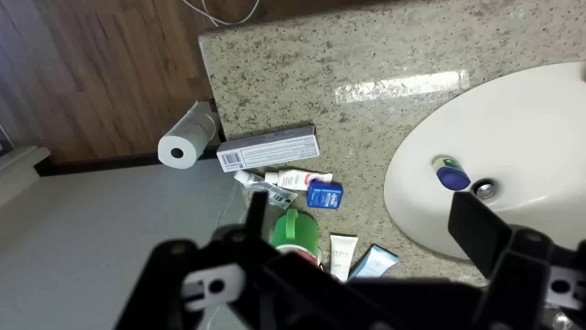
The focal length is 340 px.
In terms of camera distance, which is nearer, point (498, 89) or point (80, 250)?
point (498, 89)

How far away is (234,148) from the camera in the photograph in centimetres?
47.5

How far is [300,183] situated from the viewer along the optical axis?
0.51 metres

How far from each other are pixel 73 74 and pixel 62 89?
4.07 inches

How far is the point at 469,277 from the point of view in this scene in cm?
59.6

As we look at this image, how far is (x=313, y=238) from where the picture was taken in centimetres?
51.5

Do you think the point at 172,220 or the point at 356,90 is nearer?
the point at 356,90

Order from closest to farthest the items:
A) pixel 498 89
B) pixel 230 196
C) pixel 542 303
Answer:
pixel 542 303 < pixel 498 89 < pixel 230 196

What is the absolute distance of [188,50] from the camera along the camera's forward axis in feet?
4.47

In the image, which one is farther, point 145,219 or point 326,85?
point 145,219

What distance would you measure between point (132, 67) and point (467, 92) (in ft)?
4.52

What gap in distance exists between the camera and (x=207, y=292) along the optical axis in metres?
0.11

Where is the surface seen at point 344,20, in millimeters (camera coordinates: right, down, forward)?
(59, -173, 401)

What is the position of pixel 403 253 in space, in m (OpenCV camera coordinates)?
(0.186, 0.152, 0.581)

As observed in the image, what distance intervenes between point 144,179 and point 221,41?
1.15 metres

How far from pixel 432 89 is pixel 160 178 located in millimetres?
1237

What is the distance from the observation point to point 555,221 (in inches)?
20.47

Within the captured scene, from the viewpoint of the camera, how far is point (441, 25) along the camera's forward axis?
39.2cm

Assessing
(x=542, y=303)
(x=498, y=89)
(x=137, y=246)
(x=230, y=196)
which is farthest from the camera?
(x=230, y=196)

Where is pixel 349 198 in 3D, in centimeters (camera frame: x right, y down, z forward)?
(8.5, 5.2, 53.3)

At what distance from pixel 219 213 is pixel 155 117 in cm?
68.6

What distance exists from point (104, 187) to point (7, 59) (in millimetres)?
707

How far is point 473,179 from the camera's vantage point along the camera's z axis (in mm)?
507
